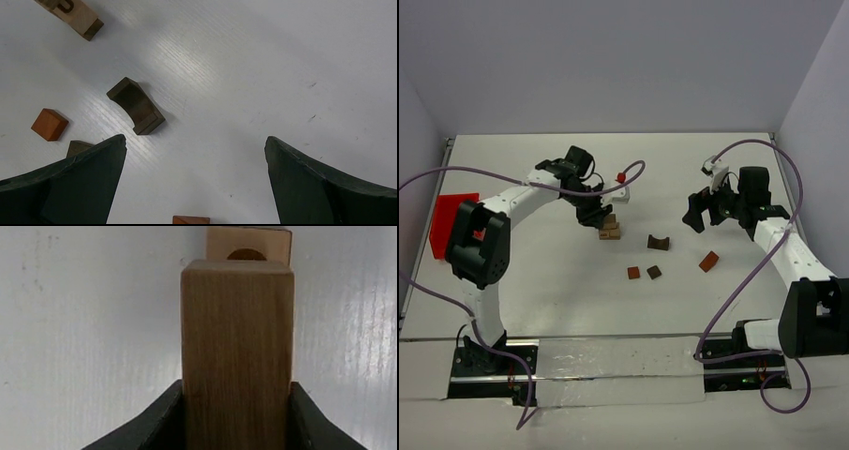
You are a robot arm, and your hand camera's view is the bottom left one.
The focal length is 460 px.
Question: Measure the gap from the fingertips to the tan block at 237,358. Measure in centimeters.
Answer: 2.8 cm

